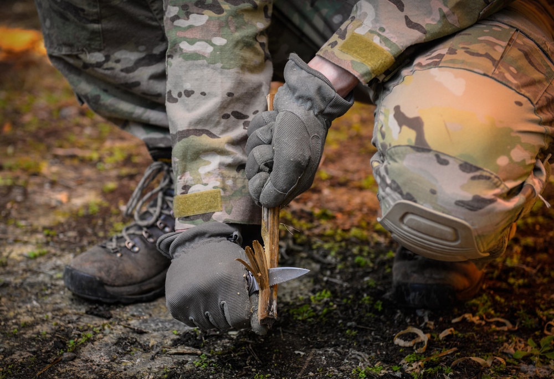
### Compare the boot sole located at (x=113, y=292) with the gray tactical glove located at (x=291, y=135): which one is closer to the camera?
gray tactical glove

### how long is the glove cuff located at (x=197, y=237) actually, not in the image
Use cm. A rough figure will do.
9

### Depth-wise, which is further back, the hiking boot located at (x=129, y=249) or the glove cuff located at (x=197, y=237)?
hiking boot

### Give me a length estimate for the split wood piece located at (x=266, y=259). Use cm. A rough figure will do.
24

